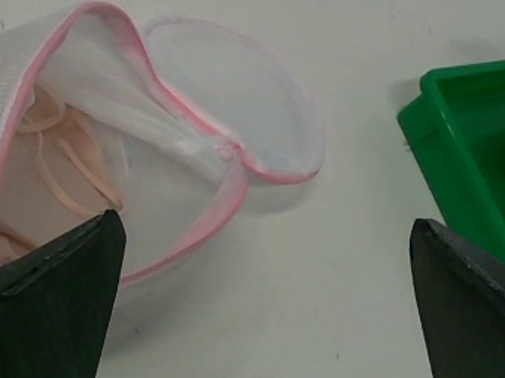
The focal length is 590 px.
In this image, the laundry bag at (112, 148) sits on the gripper's left.
The axial distance from the jaws to the laundry bag at (112, 148) is sixteen centimetres.
